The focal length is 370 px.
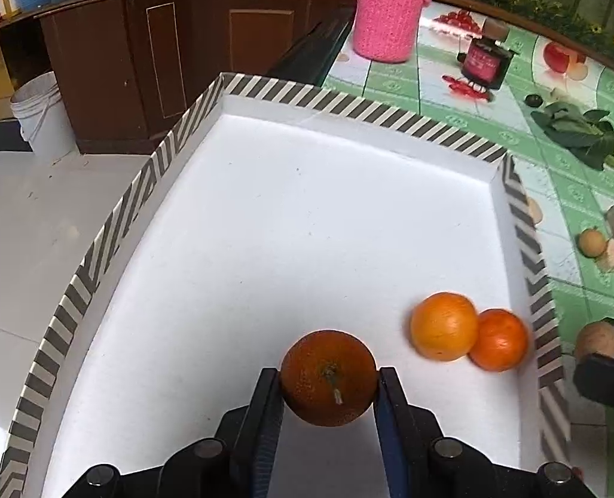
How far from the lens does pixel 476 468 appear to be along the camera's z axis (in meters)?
0.063

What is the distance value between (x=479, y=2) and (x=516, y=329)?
1.272 m

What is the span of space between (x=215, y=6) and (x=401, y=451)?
1410 mm

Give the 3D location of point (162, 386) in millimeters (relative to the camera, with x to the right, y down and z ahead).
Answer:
(-65, 59, 147)

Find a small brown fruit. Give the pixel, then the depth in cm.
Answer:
(598, 341), 10.3 cm

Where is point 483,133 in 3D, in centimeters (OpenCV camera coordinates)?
(17.2, -11.9, 32.4)

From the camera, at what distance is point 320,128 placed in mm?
266

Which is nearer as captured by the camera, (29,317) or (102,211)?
(29,317)

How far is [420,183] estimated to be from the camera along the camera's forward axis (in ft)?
0.830

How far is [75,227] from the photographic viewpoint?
1.182 m

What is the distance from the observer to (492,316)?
164mm

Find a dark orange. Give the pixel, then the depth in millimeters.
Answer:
(329,385), 102 millimeters

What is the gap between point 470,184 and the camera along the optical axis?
264 millimetres

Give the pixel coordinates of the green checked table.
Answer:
(573, 191)

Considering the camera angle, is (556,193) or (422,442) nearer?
(422,442)

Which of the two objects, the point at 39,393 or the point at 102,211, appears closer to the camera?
the point at 39,393

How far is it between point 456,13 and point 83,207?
4.469ft

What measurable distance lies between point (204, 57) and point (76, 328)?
1400mm

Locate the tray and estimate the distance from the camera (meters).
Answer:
[286,203], 0.223 meters

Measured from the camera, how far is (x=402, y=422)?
0.275 feet

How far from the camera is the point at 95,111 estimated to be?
1.281m
